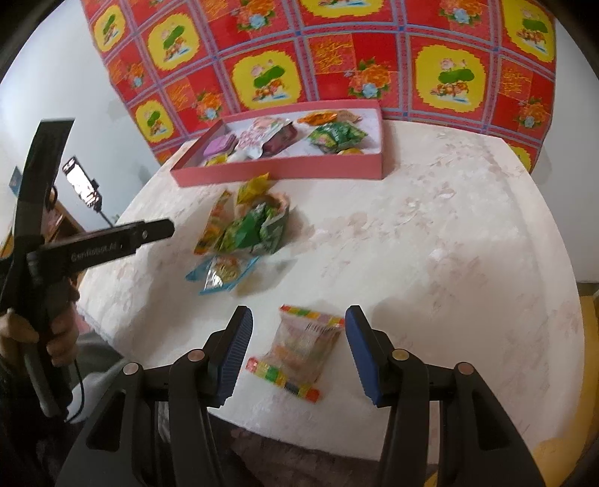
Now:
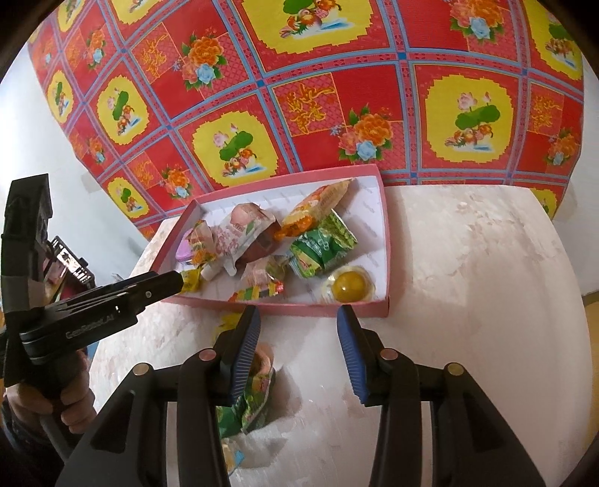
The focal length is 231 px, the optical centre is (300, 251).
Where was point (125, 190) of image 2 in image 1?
[155, 113]
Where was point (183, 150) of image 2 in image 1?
[222, 77]
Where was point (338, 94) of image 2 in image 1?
[353, 48]
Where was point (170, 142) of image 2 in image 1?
[212, 70]
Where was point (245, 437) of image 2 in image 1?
[256, 266]
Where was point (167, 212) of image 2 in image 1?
[191, 134]
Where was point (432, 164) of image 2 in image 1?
[419, 107]
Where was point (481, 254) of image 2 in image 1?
[454, 159]
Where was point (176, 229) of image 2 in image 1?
[205, 137]
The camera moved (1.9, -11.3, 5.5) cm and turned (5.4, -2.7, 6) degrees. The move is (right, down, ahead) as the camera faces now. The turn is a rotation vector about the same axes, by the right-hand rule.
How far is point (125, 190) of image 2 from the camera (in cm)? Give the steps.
Match in image 1: (155, 113)
Lens distortion: too large to triangulate
Depth ≈ 35.3 cm
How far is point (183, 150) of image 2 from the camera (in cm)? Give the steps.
Match in image 1: (222, 77)
Lens distortion: too large to triangulate
Depth ≈ 27.6 cm
